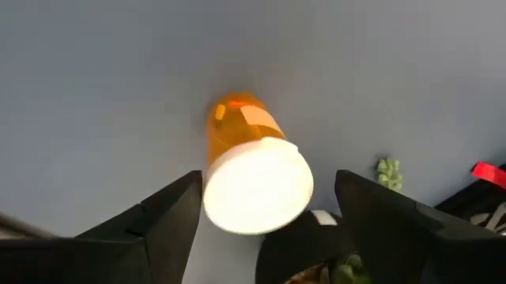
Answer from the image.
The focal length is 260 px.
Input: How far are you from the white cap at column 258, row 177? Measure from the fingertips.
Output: 1.1 cm
